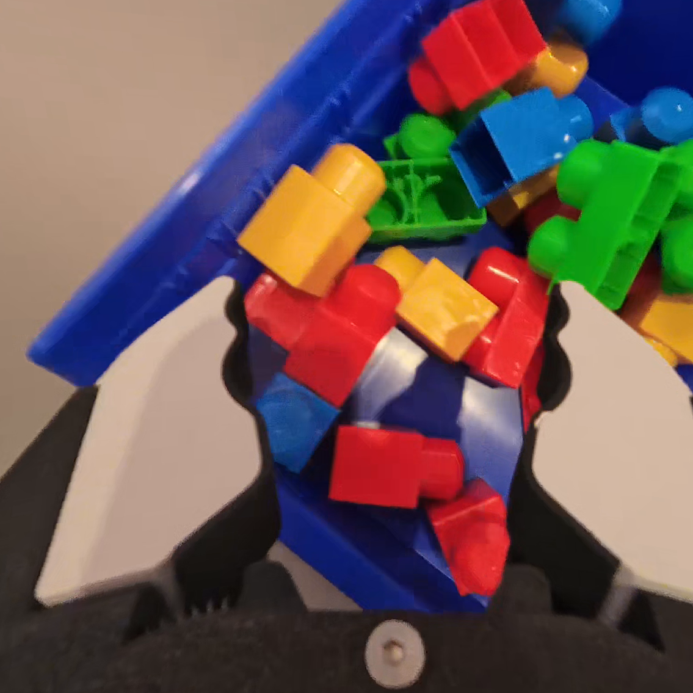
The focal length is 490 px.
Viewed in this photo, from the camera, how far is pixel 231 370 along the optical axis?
9.7 centimetres

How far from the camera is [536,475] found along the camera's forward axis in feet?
0.233

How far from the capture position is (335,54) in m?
0.169

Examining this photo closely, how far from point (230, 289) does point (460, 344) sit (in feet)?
0.412

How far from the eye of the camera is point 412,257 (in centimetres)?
22.8

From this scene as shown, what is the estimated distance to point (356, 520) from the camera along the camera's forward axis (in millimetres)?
223

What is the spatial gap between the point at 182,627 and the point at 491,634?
32 mm

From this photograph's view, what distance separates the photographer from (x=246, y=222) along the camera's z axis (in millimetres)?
196

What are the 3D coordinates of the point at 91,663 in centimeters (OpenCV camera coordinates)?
(-2.6, 3.3, 5.7)

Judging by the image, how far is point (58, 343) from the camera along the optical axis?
0.527ft

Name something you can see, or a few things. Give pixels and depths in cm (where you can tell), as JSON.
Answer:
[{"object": "large green block", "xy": [650, 214]}, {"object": "bin", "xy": [193, 172], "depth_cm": 15.9}, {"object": "yellow block", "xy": [314, 220], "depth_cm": 18.7}]

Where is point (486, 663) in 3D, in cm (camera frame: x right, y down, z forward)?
(1.4, 3.1, 5.0)

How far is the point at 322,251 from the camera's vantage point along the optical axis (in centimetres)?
18.7
